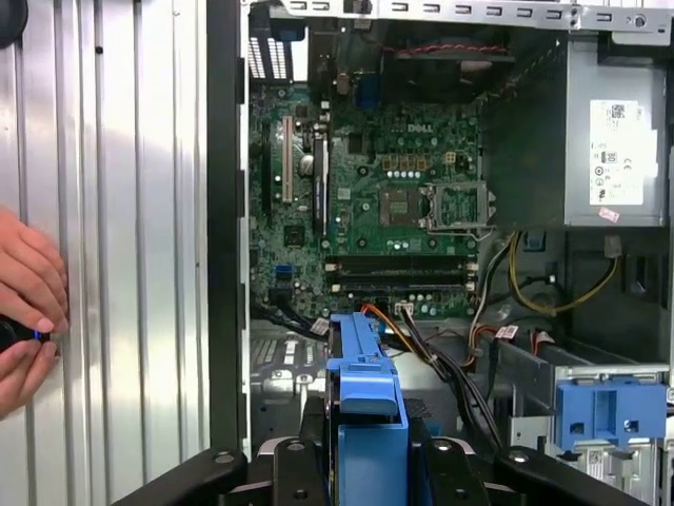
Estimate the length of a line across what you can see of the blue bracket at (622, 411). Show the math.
Actual size: about 8.4 cm
Opposite edges: (556, 416), (666, 409)
Apparent size = sqrt((666 - 556)^2 + (416 - 409)^2) = 110 px
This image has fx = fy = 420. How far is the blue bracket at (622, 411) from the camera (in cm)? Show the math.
Distance from the camera = focal length * actual size / apparent size = 420 * 8.4 / 110 = 32.1 cm
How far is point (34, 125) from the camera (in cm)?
43.3
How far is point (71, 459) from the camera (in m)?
0.45
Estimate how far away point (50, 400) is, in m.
0.44
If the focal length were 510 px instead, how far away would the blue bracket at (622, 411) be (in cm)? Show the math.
Distance from the camera = focal length * actual size / apparent size = 510 * 8.4 / 110 = 38.9 cm
